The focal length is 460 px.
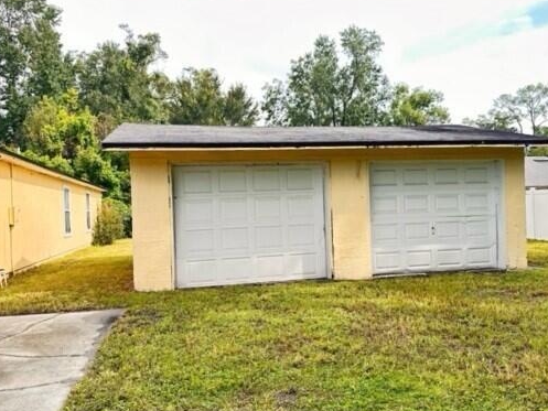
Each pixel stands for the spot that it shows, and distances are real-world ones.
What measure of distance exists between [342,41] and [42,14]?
22.9 meters

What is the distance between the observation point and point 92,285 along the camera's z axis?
8.74 m

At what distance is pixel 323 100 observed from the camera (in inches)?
1507

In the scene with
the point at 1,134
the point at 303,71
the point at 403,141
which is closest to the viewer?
the point at 403,141

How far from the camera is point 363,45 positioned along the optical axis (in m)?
38.7

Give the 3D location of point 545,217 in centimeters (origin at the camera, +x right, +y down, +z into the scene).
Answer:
(886, 39, 1486)

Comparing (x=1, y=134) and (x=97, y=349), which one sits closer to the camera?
(x=97, y=349)

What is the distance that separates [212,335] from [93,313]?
2.33 metres

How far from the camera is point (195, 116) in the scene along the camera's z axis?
112ft

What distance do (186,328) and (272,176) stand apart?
3.93 m

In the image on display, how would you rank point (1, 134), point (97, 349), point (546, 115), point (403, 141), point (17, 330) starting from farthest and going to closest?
point (546, 115)
point (1, 134)
point (403, 141)
point (17, 330)
point (97, 349)

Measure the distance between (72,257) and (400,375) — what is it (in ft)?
42.5

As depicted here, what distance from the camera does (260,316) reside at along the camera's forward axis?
5.90 m

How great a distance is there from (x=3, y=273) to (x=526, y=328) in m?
9.60

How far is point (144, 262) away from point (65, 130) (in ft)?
61.5

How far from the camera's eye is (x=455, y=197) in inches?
360

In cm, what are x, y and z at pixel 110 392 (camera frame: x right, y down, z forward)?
(-127, 146, 363)

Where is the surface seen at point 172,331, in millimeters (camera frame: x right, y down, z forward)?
(-1168, 1452, 5364)

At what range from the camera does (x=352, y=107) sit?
1506 inches

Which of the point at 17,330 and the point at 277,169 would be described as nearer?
the point at 17,330

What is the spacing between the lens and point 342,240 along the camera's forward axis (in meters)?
8.72

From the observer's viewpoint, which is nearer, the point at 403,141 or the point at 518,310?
the point at 518,310

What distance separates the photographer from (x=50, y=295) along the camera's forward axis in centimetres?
788
